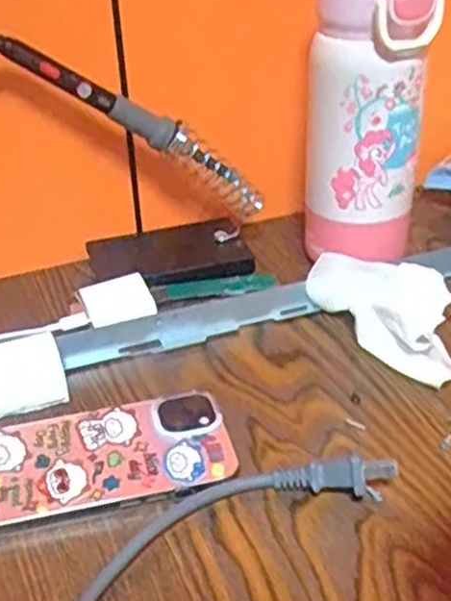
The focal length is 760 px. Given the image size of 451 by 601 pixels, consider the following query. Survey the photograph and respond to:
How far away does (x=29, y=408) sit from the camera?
0.42 metres

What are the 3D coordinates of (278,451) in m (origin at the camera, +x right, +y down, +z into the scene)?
(0.028, 0.081, 0.403)

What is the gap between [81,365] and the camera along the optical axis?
469mm

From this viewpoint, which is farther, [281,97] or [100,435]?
[281,97]

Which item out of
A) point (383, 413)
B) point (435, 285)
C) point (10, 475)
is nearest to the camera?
point (10, 475)

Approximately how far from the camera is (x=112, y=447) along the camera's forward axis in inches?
15.47

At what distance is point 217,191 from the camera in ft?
1.75

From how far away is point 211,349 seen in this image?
477 mm

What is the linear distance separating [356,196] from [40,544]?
0.29 m

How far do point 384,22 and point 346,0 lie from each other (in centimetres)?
2.4

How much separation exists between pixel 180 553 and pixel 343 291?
0.21 meters

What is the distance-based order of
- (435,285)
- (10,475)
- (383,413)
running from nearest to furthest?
1. (10,475)
2. (383,413)
3. (435,285)

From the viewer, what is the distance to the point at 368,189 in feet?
1.62

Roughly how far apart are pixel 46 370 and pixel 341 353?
0.18m

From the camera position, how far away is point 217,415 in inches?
16.14

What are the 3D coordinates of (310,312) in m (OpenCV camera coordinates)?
(0.055, 0.008, 0.505)

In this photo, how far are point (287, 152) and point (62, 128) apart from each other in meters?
0.19

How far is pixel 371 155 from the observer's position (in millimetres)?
479

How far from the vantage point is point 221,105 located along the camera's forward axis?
0.60 m

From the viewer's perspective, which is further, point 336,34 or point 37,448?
point 336,34

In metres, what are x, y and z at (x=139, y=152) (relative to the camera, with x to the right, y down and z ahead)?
(-0.060, -0.103, 0.534)

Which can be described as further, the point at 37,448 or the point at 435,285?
the point at 435,285

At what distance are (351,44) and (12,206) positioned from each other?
0.951 feet
